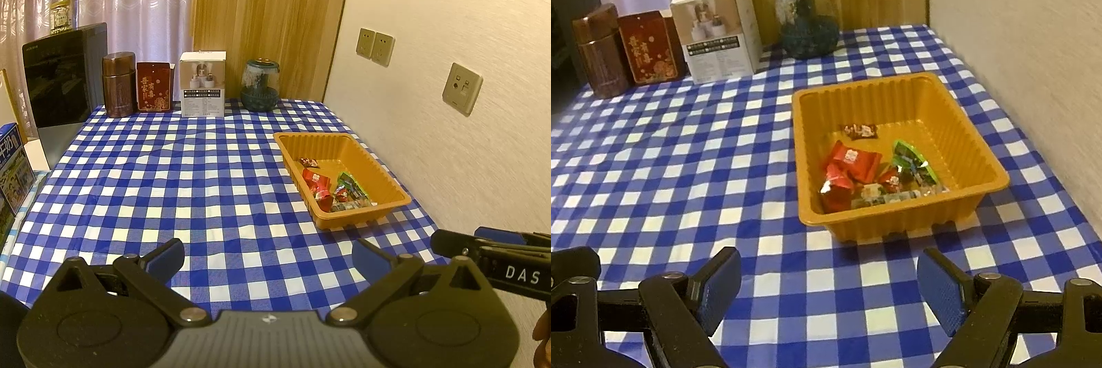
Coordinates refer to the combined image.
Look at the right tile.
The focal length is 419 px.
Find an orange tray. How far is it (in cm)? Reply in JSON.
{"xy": [943, 210], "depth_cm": 42.1}
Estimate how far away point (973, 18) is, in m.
0.69
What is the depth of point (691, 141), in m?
0.66
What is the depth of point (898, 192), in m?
0.48
